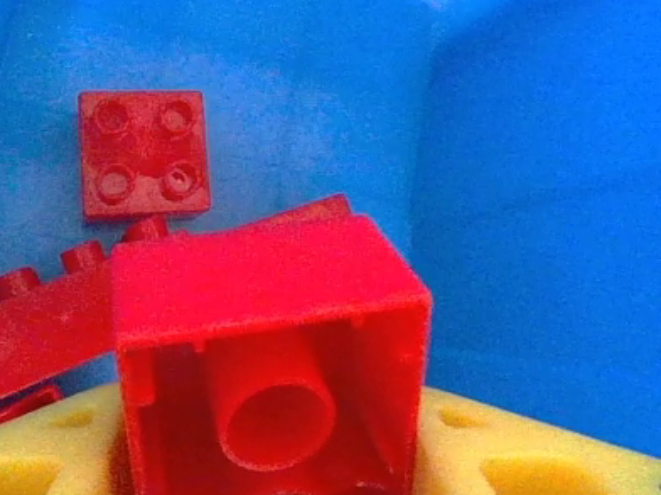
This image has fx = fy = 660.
Would carrying the blue tray at x=574, y=103 to the red brick at x=267, y=340 move it farther from the camera or closer to the camera?
Options: closer | farther
-> closer
Seen from the wrist camera, is moving the red brick at x=267, y=340 toward the blue tray at x=574, y=103 a move to the right or to the left?
Options: right | left
-> right
Is the red brick at x=267, y=340 located up or down from the blue tray at x=574, y=103, as seen in the picture?
Options: down | up
-> down
